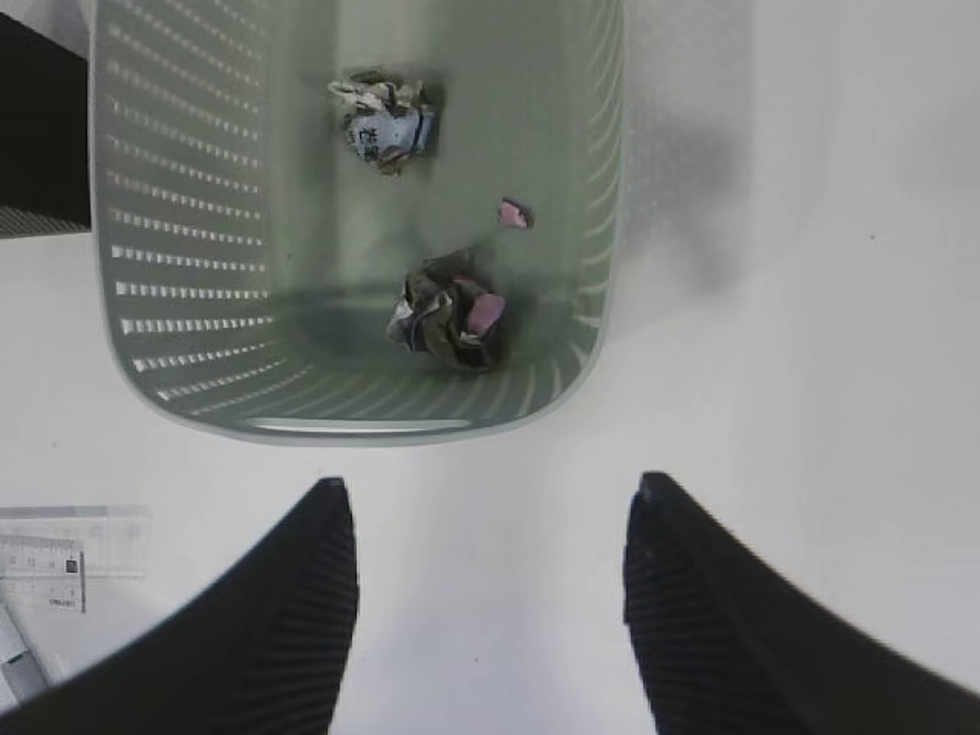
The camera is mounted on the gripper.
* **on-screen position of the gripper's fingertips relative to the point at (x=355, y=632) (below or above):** above
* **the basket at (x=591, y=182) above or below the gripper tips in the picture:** above
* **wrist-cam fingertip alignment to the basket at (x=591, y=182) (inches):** 1.7 right / 0.4 up
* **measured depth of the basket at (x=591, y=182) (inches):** 11.1
